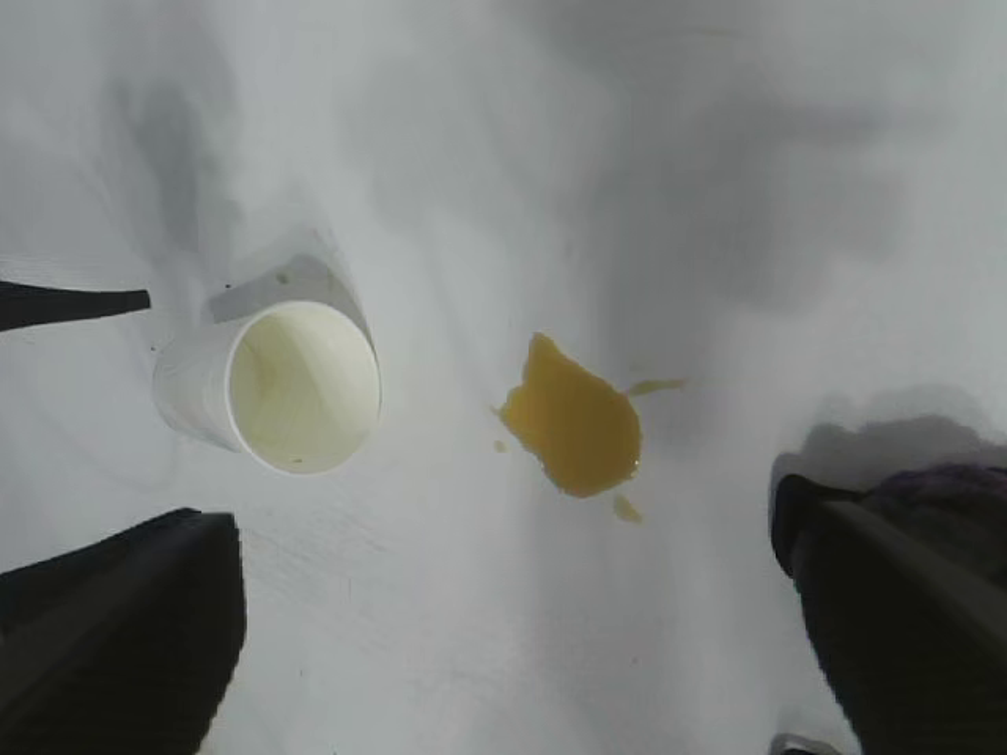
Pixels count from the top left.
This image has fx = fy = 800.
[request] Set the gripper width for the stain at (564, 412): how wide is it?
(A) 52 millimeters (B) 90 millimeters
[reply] (A) 52 millimeters
